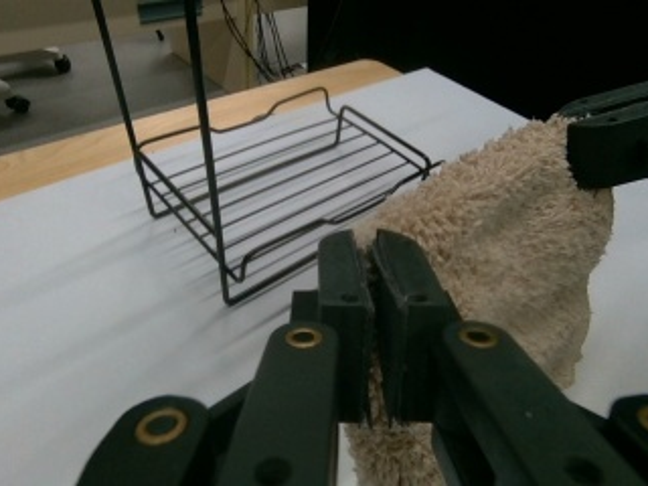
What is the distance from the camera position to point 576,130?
5.63 inches

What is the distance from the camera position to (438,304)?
0.075 metres

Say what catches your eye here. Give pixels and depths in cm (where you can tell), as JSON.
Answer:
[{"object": "wire rack", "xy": [276, 191]}, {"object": "fluffy towel", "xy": [509, 244], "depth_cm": 15.1}]

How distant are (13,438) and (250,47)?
5.272 ft

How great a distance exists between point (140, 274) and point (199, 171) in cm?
12.5

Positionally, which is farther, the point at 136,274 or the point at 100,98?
the point at 100,98

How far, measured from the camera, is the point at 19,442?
0.215 m

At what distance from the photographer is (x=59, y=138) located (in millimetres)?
1423

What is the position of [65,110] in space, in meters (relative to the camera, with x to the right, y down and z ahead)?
(-0.923, -0.474, 1.552)

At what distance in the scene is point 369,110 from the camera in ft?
1.665

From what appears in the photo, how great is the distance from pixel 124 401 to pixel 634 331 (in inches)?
13.23

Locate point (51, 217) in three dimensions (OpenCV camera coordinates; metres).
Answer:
(-0.206, -0.019, 0.328)

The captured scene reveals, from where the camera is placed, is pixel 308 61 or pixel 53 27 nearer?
pixel 53 27

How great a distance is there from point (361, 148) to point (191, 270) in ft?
0.726

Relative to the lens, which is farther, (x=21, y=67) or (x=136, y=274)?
(x=21, y=67)

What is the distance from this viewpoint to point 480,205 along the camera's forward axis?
14.3 cm

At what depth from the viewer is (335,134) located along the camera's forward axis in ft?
1.506

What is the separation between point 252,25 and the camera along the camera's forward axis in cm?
154.9
